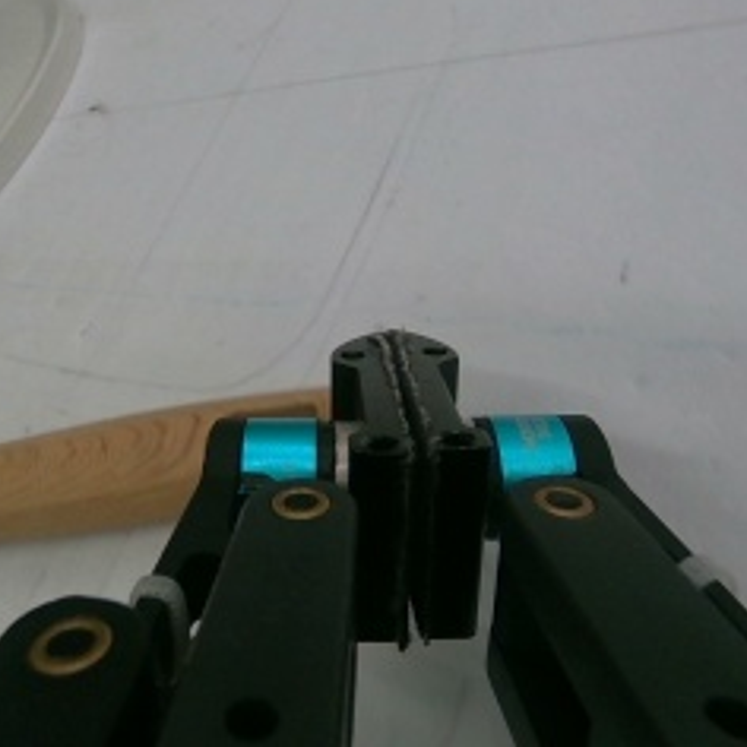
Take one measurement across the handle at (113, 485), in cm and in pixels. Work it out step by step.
Actual span ~ 2.3 cm
Edge pixels: (100, 421), (122, 529)
Span in pixels = sqrt((122 - 100)**2 + (529 - 421)**2) = 110 px
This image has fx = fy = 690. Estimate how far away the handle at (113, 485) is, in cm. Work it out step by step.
Depth = focal length * actual span / span in pixels = 690 * 2.3 / 110 = 14.4 cm
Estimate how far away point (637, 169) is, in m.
0.127
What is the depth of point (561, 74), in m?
0.149
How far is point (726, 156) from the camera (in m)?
0.120
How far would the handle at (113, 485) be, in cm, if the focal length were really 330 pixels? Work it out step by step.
Depth = focal length * actual span / span in pixels = 330 * 2.3 / 110 = 6.9 cm
